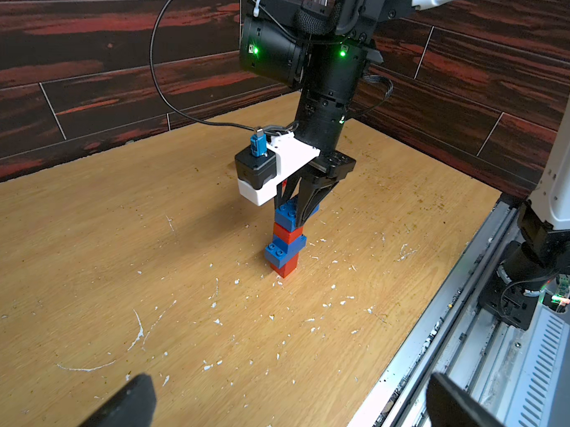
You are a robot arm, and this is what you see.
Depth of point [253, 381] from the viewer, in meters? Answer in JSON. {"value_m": 0.333}
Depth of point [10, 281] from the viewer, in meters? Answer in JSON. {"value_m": 0.390}
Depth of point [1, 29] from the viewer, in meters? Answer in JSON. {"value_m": 0.446}
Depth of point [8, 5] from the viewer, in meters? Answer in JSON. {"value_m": 0.439}
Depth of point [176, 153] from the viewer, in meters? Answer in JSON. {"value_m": 0.655}
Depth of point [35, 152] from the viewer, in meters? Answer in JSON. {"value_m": 0.551}
